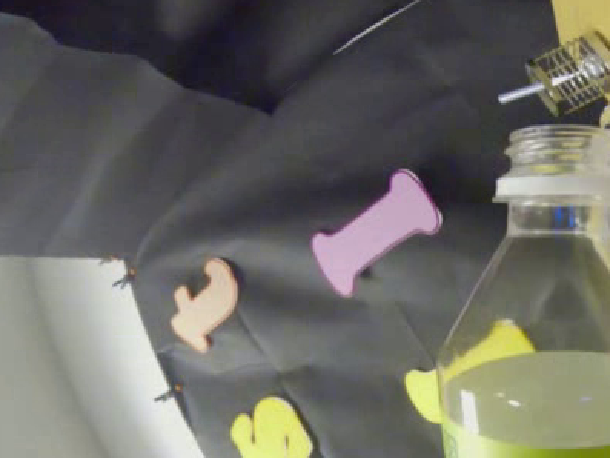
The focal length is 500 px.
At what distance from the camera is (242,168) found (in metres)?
1.24

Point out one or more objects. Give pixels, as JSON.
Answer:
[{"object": "clear plastic bottle", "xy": [563, 421]}]

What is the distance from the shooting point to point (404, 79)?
96.6cm

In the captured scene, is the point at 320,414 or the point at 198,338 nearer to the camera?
the point at 320,414

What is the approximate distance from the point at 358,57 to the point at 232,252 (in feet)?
1.91

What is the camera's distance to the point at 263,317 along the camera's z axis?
1.15 meters

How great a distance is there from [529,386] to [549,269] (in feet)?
0.09

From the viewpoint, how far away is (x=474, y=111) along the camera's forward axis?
34.12 inches

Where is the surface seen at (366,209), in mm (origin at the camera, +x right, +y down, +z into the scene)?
(123, -42, 999)

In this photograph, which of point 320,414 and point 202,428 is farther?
point 202,428

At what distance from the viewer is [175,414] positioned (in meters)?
1.42

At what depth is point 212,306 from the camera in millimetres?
1265

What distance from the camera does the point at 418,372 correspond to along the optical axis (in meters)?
0.88

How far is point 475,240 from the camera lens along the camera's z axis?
33.06 inches

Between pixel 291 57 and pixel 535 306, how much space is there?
1.05m

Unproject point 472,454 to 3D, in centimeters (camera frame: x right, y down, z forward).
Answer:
(3.1, 5.2, 8.7)

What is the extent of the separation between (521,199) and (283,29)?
3.255 ft

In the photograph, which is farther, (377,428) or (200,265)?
(200,265)
